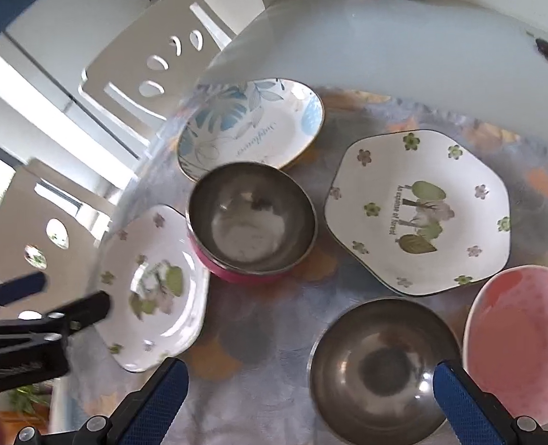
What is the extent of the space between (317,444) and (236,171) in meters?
0.266

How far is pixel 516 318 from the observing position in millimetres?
191

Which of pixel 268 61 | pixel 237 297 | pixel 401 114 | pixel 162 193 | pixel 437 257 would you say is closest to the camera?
pixel 437 257

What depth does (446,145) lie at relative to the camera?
10.73 inches

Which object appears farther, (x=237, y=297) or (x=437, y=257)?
(x=237, y=297)

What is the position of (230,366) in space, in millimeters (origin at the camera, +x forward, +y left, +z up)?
(257, 45, -138)

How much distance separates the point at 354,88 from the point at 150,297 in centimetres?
37.8

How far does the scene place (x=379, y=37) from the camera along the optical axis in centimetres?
41.9

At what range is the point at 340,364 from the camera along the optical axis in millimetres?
200

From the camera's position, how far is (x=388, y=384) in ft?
0.626

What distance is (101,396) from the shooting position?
0.287 m

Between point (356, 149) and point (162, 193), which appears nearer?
point (356, 149)

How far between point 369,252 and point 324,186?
8.9 cm

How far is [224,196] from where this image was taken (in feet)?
0.916

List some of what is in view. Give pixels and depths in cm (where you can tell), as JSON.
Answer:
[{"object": "pale pink dotted bowl", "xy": [529, 344], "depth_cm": 17.6}, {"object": "round glass table", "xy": [423, 51]}]

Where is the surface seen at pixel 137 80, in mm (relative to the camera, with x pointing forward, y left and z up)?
(482, 269, 290)

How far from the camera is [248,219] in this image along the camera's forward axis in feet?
0.901

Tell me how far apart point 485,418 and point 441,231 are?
0.747 ft
